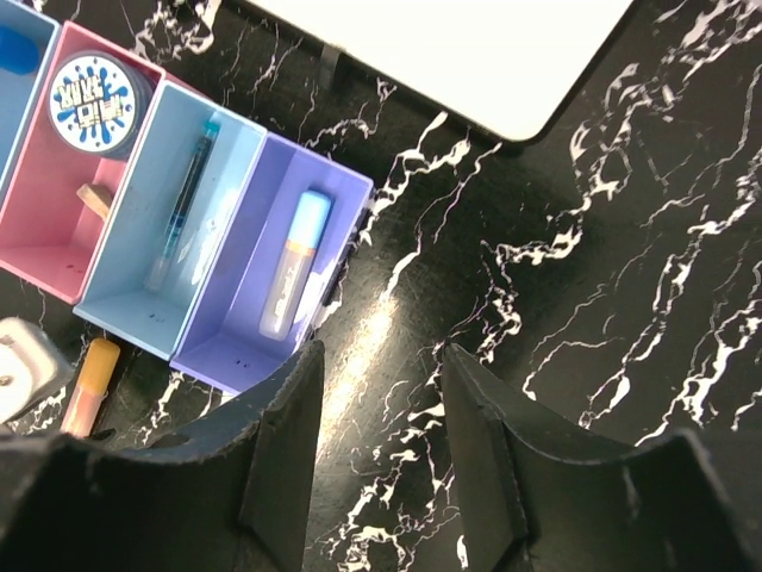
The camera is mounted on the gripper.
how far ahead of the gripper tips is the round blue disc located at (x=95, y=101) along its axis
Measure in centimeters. ~20.2 centimeters.
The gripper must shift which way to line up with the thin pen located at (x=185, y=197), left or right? Left.
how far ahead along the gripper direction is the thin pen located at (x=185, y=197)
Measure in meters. ~0.210 meters.
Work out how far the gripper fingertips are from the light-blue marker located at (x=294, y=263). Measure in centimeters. ~21.8 centimeters.
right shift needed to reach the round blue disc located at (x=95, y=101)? No.
